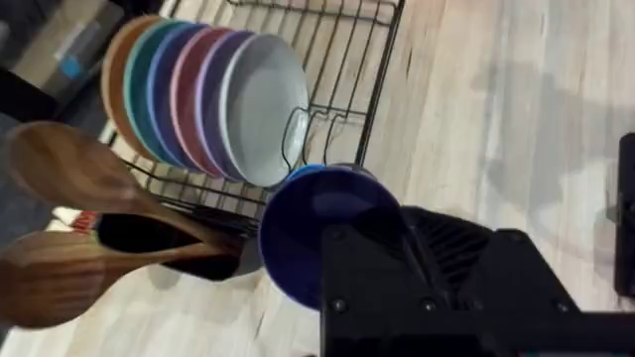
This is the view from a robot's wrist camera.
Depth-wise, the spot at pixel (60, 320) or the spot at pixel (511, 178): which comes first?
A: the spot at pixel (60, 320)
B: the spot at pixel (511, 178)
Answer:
A
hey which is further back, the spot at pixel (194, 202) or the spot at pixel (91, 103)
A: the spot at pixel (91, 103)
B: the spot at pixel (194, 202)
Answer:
A
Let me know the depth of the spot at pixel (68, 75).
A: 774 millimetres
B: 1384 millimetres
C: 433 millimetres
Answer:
B
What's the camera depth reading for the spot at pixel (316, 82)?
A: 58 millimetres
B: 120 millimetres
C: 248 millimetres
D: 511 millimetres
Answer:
D
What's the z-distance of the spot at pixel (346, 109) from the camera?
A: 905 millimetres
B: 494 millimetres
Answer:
B
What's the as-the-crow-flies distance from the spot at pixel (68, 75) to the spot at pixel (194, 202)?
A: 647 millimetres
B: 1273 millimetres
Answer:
B
